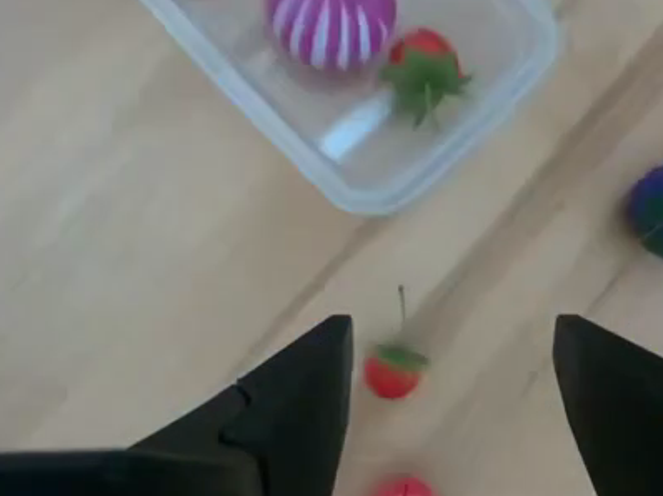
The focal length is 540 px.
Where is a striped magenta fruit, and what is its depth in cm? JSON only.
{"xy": [330, 5], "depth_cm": 21.1}
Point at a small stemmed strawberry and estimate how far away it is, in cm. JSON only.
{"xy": [392, 372], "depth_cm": 24.1}
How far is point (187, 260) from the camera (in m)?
0.239
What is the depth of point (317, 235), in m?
0.252
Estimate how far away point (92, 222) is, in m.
0.230
